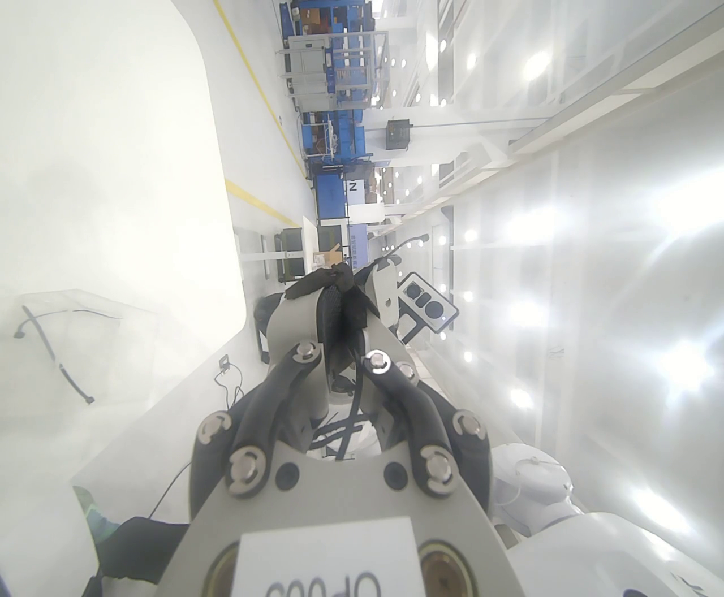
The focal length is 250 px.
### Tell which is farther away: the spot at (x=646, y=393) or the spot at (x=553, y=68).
Comparing the spot at (x=553, y=68) and the spot at (x=646, y=393), the more distant object is the spot at (x=553, y=68).

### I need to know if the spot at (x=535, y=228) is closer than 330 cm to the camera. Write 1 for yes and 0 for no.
0

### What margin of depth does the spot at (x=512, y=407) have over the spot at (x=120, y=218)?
How much farther the spot at (x=512, y=407) is than the spot at (x=120, y=218) from the camera: 453 cm.

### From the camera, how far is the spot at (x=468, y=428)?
From the look of it, the spot at (x=468, y=428) is 7 cm from the camera.

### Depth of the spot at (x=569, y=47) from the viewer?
In this image, the depth of the spot at (x=569, y=47) is roughly 363 cm.

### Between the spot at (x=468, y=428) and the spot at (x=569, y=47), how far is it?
The spot at (x=569, y=47) and the spot at (x=468, y=428) sit about 598 cm from each other.

